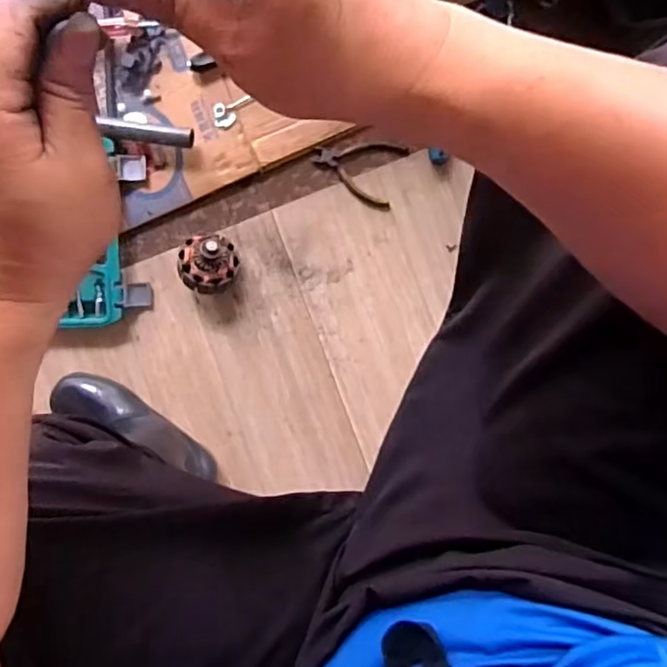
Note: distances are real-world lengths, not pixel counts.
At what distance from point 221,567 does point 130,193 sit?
538mm

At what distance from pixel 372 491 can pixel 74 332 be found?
50.7 cm

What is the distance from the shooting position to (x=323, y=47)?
19.7cm

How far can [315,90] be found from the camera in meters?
0.214

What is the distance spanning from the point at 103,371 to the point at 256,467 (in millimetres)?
248

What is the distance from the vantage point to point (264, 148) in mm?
777

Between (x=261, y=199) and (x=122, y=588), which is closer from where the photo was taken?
(x=122, y=588)

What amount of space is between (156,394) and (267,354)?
0.534 feet

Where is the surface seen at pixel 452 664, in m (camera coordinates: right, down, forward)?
(0.069, 0.198, 0.386)

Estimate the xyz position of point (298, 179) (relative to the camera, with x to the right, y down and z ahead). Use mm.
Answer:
(-49, -203, 795)

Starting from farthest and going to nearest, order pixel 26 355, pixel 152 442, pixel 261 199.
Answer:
pixel 261 199 → pixel 152 442 → pixel 26 355

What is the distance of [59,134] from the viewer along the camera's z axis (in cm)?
21.4

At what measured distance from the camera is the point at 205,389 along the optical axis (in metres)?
0.811

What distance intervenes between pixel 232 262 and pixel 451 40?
56.8cm

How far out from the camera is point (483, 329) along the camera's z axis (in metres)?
0.492

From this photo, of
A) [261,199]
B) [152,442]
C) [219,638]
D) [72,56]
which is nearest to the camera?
[72,56]

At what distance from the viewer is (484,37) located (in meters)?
0.221

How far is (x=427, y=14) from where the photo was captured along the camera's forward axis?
213 mm

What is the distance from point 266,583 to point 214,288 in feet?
1.285

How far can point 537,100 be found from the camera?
222mm

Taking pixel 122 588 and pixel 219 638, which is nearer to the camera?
pixel 122 588

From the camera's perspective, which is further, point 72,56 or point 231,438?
point 231,438

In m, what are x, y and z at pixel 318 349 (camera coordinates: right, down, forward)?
(-0.023, 0.020, 0.810)
